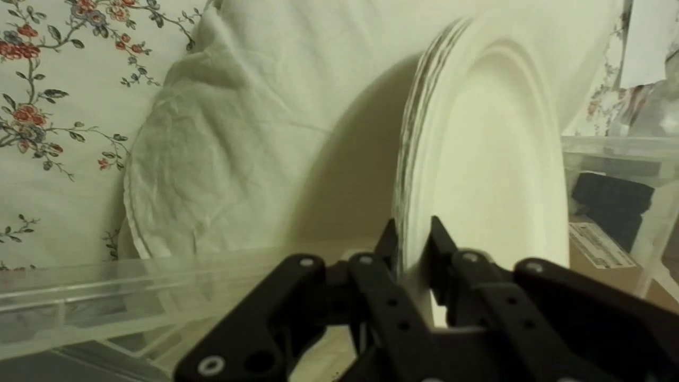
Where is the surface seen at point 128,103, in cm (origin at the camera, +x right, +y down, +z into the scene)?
(-18.4, -7.7, 33.6)

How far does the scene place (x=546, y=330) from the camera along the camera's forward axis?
3.35 inches

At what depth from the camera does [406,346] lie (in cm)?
8.1

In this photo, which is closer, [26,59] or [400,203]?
[400,203]

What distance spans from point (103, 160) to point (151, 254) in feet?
0.484

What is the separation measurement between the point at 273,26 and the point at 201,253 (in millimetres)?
140

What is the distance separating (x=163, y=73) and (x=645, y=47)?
855 millimetres

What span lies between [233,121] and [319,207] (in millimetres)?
71

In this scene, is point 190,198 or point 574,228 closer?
point 190,198

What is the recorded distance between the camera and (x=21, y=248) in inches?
12.82

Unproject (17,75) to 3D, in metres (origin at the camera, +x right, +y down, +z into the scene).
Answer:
(-0.243, -0.088, 0.292)

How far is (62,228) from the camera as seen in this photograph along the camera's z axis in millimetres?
337

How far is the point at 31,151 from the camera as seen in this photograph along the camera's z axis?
310 mm

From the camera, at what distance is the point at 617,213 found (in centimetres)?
68.9

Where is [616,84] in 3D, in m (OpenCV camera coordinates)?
(0.521, -0.208, 0.740)

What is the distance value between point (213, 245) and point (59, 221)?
198 millimetres

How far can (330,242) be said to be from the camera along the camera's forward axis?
24.5cm

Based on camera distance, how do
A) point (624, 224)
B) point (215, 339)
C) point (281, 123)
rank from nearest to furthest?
1. point (215, 339)
2. point (281, 123)
3. point (624, 224)

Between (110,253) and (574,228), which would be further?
(574,228)

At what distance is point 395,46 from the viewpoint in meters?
0.244

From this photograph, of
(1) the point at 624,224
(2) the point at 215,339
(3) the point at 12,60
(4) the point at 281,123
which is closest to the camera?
(2) the point at 215,339

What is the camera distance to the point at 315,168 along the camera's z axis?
0.751 ft

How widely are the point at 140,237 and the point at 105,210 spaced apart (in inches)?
5.26
